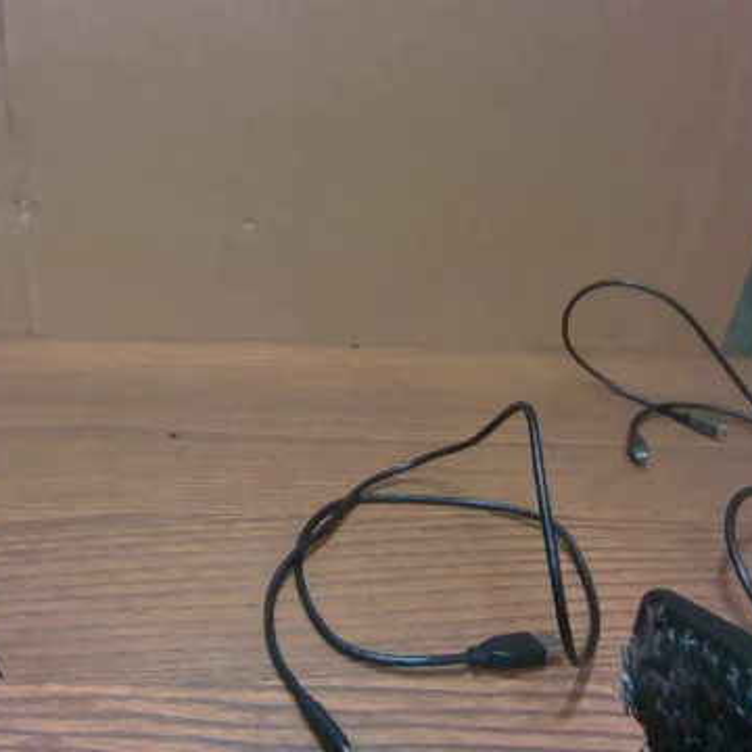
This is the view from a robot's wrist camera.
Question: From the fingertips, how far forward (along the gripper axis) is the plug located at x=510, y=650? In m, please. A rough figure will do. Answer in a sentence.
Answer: Moving straight along its axis, the tool tip reaches the level of the plug located at x=510, y=650 after 0.16m.

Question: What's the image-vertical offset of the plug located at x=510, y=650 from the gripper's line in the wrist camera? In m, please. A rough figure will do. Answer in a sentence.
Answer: On the wrist cam picture, the plug located at x=510, y=650 is away from where the fingers aim, vertically, by 0.17m down.

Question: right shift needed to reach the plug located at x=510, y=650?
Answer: Yes.

